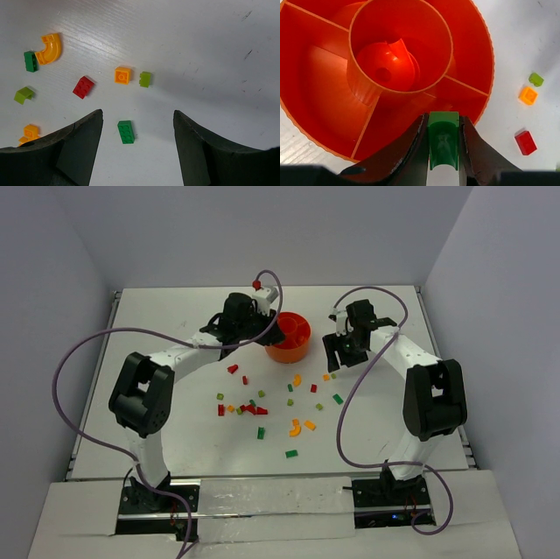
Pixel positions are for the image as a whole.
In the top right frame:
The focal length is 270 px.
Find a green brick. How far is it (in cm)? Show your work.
Pixel: (443, 141)
Opposite edges: (443, 111), (443, 164)
Apparent span = 164 − 111 = 53 px
Actual span ≈ 2.7 cm
Depth = focal length × actual span / apparent span = 270 × 2.7 / 53 = 13.8 cm
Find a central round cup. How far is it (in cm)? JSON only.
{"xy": [401, 39], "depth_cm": 22.3}
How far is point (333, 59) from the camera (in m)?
0.229
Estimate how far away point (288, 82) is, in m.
0.173
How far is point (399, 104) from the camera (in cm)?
20.7
